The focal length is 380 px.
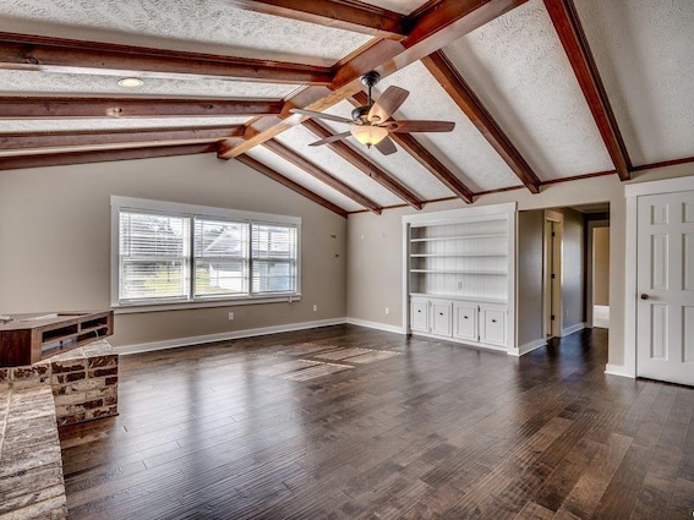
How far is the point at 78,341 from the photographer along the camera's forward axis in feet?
12.0

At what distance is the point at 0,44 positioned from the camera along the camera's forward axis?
2.22m

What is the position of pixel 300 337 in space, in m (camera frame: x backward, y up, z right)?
(-6.67, -1.36, -0.81)

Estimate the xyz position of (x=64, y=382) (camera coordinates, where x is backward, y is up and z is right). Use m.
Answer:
(-3.08, -0.99, -2.29)

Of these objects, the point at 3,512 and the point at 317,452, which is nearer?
the point at 3,512

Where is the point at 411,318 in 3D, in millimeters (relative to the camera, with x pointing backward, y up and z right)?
(-6947, -1077, 1193)

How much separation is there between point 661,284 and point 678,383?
1.08m

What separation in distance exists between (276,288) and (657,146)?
5.84 m

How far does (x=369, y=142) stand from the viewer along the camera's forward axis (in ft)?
10.8

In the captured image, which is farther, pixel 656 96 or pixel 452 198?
pixel 452 198

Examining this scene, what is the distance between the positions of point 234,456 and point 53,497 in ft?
3.90

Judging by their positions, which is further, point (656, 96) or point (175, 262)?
point (175, 262)

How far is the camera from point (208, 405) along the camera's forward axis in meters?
3.52

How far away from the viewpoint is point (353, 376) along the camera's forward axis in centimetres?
443

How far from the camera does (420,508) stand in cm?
206

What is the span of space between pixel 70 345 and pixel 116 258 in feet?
6.82

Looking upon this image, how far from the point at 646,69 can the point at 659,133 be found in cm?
107

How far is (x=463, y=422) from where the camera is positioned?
125 inches

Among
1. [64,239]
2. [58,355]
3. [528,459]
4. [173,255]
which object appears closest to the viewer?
[528,459]

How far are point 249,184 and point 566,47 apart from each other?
5.11 m

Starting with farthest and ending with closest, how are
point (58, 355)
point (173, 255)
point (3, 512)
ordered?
point (173, 255) > point (58, 355) > point (3, 512)

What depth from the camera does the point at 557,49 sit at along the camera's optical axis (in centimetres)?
304

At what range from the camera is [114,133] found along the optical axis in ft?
14.6
